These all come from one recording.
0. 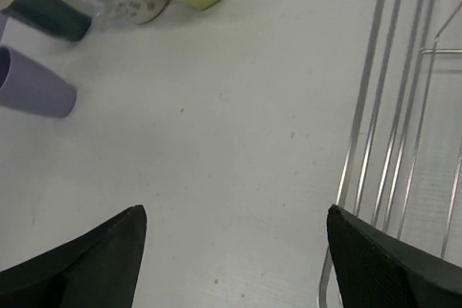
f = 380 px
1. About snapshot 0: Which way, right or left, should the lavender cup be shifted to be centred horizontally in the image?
right
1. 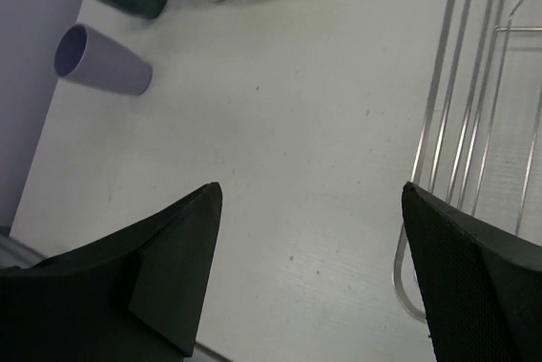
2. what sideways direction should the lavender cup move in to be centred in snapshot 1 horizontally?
right
